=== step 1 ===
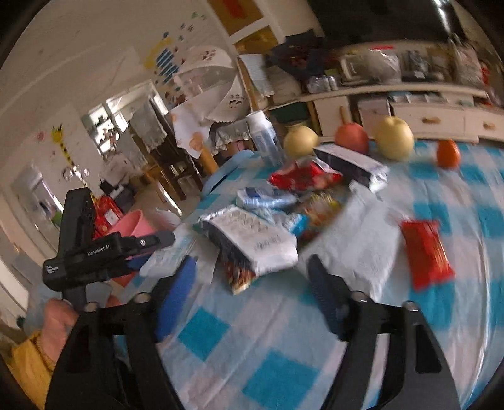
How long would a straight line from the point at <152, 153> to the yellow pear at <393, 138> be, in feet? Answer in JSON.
{"value_ft": 5.7}
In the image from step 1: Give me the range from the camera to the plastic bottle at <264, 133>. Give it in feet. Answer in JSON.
{"value_ft": 1.3}
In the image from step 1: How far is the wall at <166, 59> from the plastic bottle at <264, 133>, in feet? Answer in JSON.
{"value_ft": 8.1}
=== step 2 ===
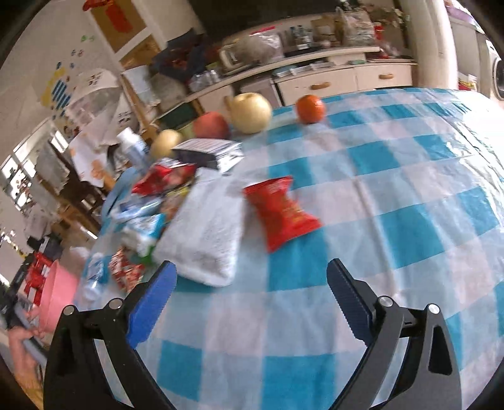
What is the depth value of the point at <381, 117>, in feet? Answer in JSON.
{"value_ft": 0.8}
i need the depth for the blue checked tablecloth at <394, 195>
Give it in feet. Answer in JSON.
{"value_ft": 0.5}
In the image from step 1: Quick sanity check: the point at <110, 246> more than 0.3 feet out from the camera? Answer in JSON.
{"value": true}
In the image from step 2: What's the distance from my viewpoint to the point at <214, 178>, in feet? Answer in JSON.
{"value_ft": 0.8}
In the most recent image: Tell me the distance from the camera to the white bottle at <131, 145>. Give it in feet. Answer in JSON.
{"value_ft": 1.2}
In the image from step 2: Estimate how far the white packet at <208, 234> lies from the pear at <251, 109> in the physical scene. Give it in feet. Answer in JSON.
{"value_ft": 0.8}
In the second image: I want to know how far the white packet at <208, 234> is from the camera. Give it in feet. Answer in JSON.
{"value_ft": 0.6}
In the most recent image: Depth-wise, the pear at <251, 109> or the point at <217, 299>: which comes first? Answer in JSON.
{"value": "point at <217, 299>"}
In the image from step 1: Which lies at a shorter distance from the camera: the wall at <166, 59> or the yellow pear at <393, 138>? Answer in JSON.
{"value": "yellow pear"}
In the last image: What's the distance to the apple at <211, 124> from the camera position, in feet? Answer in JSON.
{"value_ft": 1.1}
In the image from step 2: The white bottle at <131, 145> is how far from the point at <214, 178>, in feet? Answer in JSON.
{"value_ft": 0.9}
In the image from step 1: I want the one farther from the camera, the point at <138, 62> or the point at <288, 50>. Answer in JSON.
{"value": "point at <138, 62>"}
